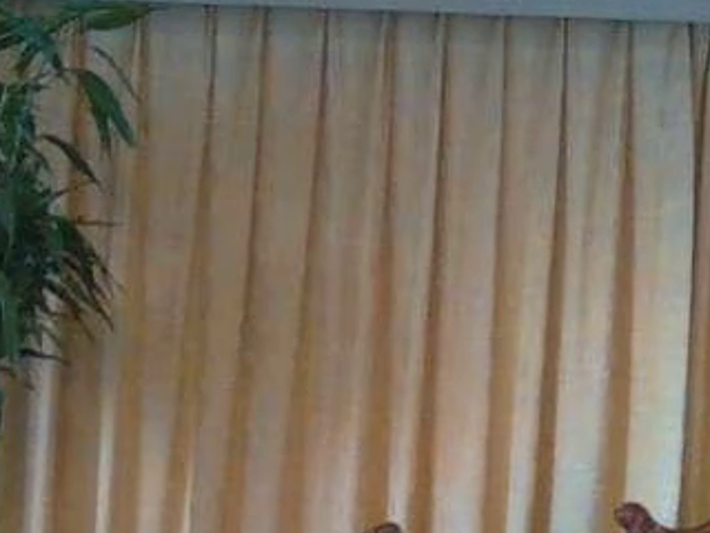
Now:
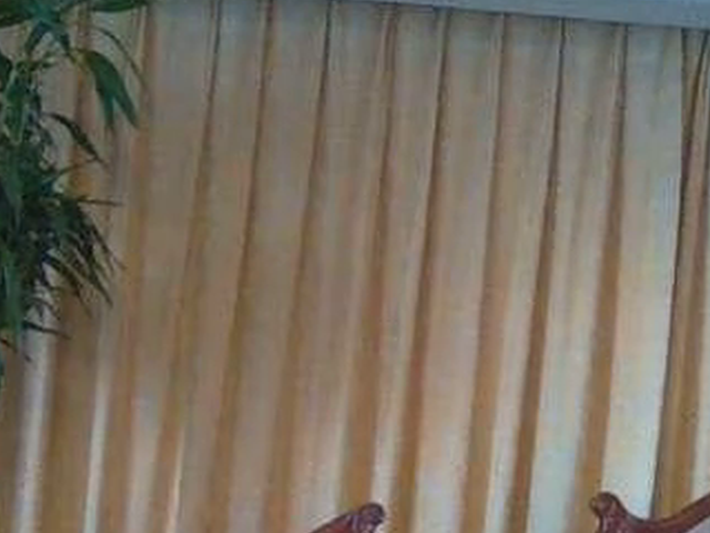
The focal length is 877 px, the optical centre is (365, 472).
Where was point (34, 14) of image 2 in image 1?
[24, 35]
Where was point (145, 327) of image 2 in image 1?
[149, 351]
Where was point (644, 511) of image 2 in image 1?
[672, 521]
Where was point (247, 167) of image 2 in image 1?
[248, 184]
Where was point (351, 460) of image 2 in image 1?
[365, 479]
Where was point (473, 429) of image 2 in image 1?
[490, 443]
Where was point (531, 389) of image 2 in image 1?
[548, 399]
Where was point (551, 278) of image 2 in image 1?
[564, 284]
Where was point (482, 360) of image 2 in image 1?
[496, 371]
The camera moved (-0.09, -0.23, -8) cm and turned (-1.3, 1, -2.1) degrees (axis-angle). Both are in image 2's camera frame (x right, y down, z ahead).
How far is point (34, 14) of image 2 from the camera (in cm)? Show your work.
Same point in image 1: (24, 35)
Lens distortion: small
Without the rotation = (24, 35) rotated by (1.3, -1, 2.1) degrees = (19, -6)
Disparity in y = -6 - 14 = -20 px
Pixels from centre = -6 - 472 = -478 px
Depth = (focal length * move down - pixels from centre * move ahead) / disparity = (877 * (-0.23) - (-478) * (-8)) / (-20) = (-201.71 - 3824) / (-20) = -4025.71 / (-20) = 201.3 cm
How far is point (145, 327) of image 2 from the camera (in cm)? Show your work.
Same point in image 1: (149, 351)
Lens distortion: small
Without the rotation = (149, 351) rotated by (1.3, -1, 2.1) degrees = (137, 322)
Disparity in x = 137 - 145 = -8 px, too small to triangulate
Estimated depth: about 262.6 cm
